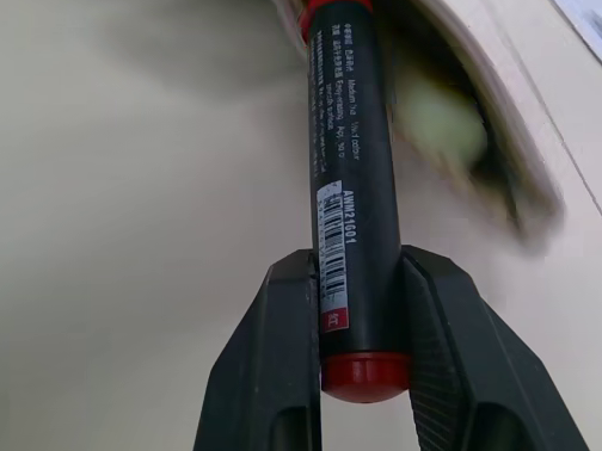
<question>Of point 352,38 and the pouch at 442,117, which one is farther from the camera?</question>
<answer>The pouch at 442,117</answer>
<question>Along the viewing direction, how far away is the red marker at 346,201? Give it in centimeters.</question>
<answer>9.3 centimeters</answer>
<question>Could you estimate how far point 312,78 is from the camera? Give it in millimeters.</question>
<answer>112 millimeters</answer>
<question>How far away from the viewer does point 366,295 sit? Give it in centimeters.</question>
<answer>8.3 centimeters</answer>
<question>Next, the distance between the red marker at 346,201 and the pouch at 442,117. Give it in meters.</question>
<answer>0.057 meters</answer>
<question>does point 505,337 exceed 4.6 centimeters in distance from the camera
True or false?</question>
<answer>True</answer>
